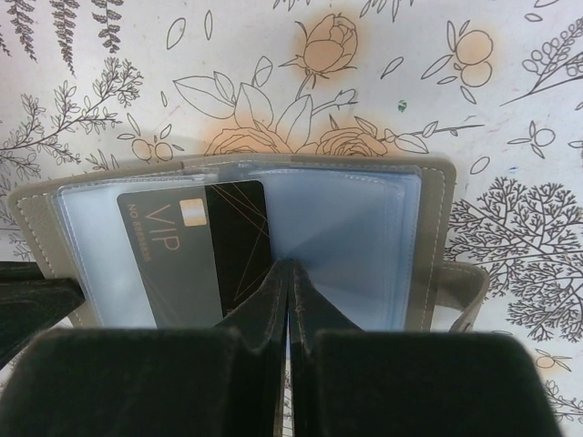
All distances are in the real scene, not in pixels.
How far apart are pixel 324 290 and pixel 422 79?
8.7cm

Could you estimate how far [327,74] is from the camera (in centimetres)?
12.1

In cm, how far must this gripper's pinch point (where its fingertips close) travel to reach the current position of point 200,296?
3.9

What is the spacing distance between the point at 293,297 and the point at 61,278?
0.097 metres

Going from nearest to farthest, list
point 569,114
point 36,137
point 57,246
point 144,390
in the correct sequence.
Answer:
1. point 144,390
2. point 569,114
3. point 57,246
4. point 36,137

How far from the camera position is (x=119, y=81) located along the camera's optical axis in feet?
0.462

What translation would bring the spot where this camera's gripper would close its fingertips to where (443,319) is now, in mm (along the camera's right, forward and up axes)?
(66, 2, -21)

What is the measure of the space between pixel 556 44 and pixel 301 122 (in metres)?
0.080

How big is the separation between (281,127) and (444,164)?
0.197 feet

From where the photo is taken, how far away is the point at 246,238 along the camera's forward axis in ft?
0.466

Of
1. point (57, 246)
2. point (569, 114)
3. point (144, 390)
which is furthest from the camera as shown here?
point (57, 246)

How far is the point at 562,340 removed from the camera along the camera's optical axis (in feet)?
0.471

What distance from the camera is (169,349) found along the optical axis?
1.28 inches

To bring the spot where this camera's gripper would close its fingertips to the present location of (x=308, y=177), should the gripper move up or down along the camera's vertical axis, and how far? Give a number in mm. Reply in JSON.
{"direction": "up", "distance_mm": 36}

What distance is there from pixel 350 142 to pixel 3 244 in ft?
0.669

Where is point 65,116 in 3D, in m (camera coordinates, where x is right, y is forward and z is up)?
(-0.099, 0.154, 0.046)

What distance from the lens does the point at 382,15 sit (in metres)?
0.110

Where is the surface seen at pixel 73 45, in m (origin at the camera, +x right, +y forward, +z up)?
(-0.086, 0.139, 0.070)

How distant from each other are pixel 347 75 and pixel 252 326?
87 millimetres

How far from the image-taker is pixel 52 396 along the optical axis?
0.098ft

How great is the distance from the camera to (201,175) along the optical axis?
0.132m

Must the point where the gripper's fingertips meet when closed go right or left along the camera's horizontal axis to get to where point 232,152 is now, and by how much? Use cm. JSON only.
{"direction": "left", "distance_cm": 2.2}

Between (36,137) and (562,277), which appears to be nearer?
(562,277)

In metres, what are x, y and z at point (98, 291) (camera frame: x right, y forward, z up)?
(-0.078, 0.143, -0.028)

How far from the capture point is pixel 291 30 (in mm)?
118

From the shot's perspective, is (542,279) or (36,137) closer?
(542,279)
